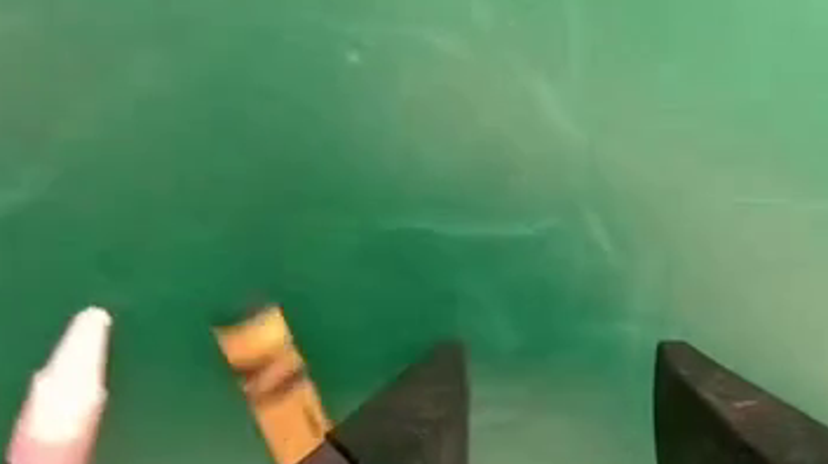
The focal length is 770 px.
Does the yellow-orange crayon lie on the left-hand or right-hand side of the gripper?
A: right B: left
B
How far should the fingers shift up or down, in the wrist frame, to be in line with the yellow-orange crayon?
3 mm up.
